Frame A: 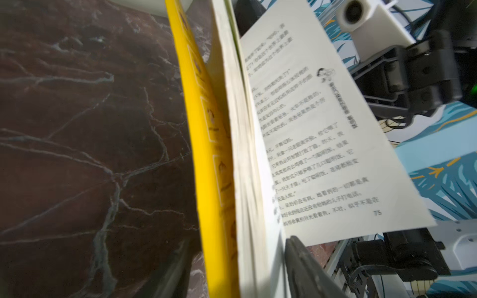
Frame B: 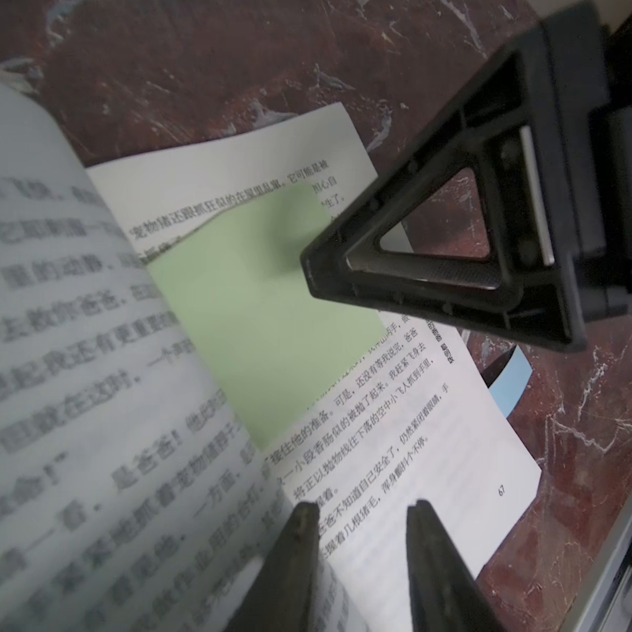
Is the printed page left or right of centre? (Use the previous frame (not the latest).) Right.
